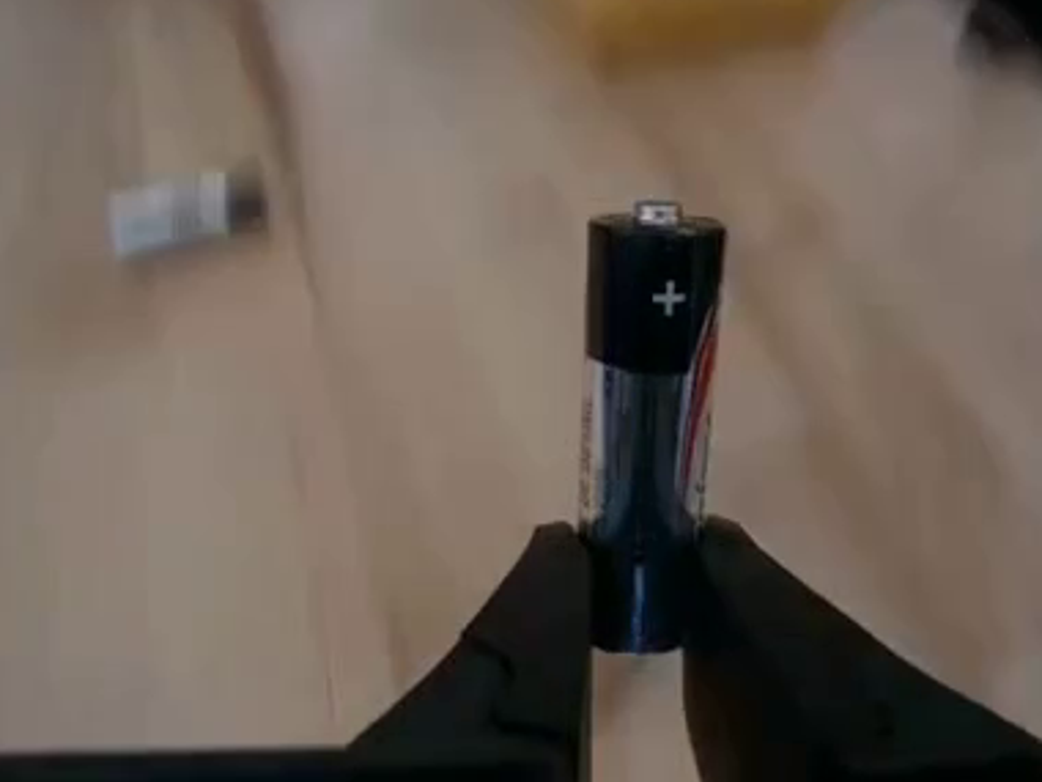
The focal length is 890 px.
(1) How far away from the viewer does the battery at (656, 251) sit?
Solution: about 0.085 meters
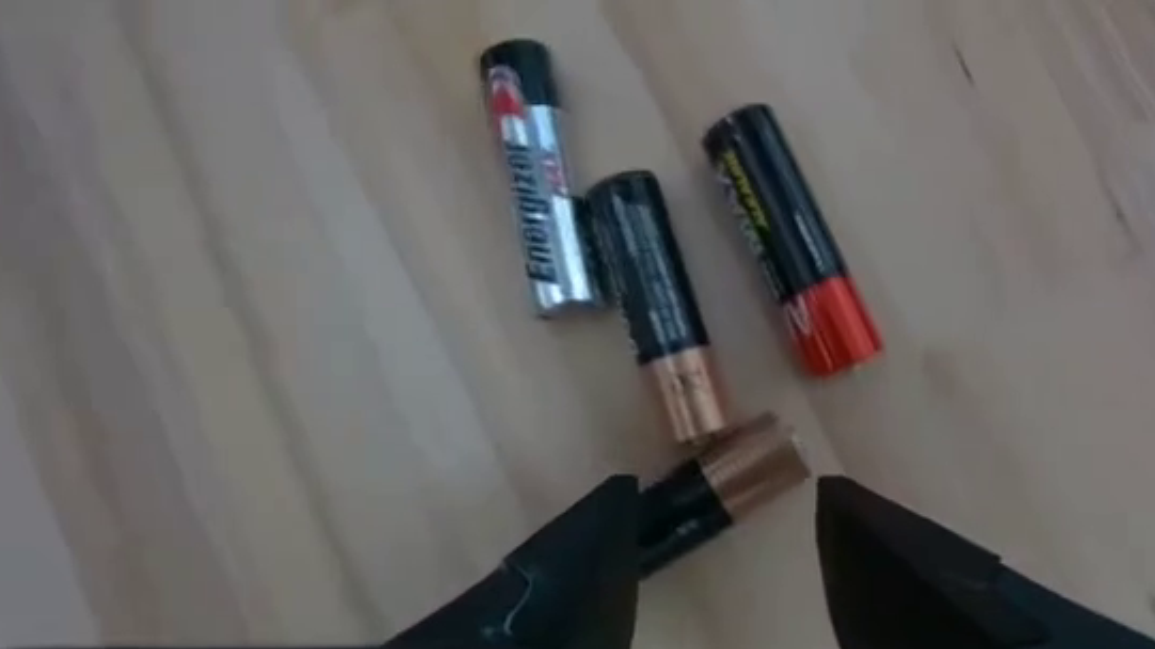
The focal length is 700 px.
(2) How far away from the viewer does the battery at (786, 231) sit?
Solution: about 0.118 meters
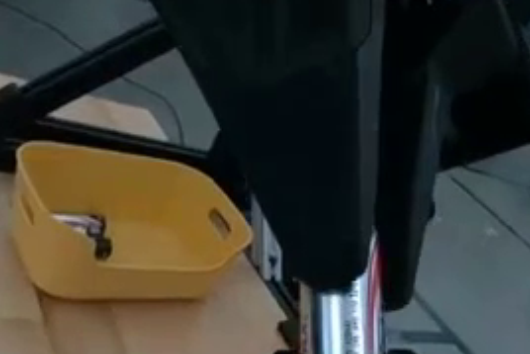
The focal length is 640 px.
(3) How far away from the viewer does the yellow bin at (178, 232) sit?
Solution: about 0.514 meters
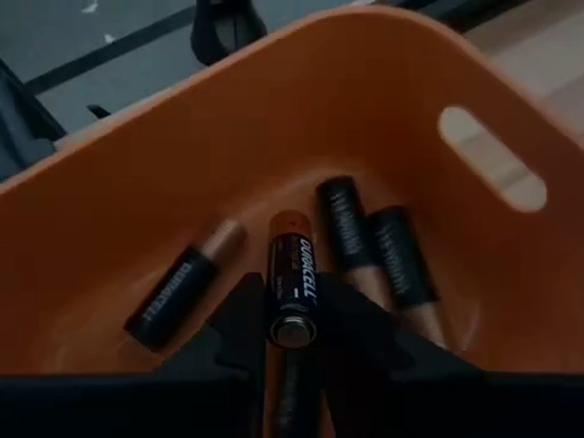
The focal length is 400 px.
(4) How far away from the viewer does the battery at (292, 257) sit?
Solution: about 0.106 meters
